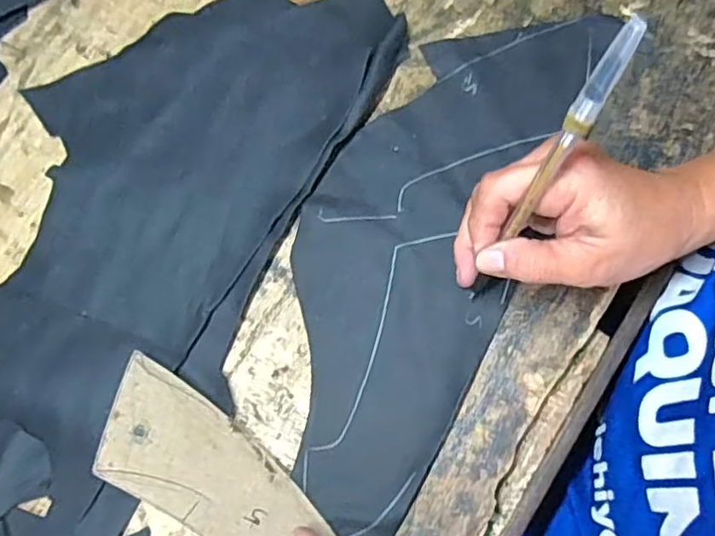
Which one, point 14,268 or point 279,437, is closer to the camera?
point 279,437

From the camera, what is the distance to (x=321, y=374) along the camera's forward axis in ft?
1.083

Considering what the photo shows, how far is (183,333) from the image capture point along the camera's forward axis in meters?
0.341

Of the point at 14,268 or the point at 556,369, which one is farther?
the point at 14,268

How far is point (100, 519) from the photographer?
0.331m

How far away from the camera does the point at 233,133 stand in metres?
0.357

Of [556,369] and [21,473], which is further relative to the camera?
[21,473]

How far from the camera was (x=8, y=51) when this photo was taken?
0.414 m

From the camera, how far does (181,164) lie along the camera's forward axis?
363 mm

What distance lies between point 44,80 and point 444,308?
289mm

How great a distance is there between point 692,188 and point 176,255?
10.76 inches

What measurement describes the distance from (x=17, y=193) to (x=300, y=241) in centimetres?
17.7

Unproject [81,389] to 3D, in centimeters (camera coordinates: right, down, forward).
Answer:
(-14.5, 6.5, 34.4)

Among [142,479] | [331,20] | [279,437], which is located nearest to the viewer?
[142,479]

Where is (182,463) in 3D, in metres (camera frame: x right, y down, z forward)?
(-0.081, 0.092, 0.298)

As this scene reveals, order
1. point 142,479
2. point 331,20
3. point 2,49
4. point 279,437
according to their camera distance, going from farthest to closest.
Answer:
point 2,49 > point 331,20 > point 279,437 > point 142,479

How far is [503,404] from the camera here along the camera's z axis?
0.309 meters

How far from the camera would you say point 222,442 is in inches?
12.37

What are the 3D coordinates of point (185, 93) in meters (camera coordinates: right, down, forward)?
(-0.099, -0.102, 0.371)

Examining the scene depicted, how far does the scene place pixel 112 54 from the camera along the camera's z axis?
403 mm

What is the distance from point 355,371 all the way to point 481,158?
0.456 ft

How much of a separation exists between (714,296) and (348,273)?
189 mm

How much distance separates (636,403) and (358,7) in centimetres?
28.3
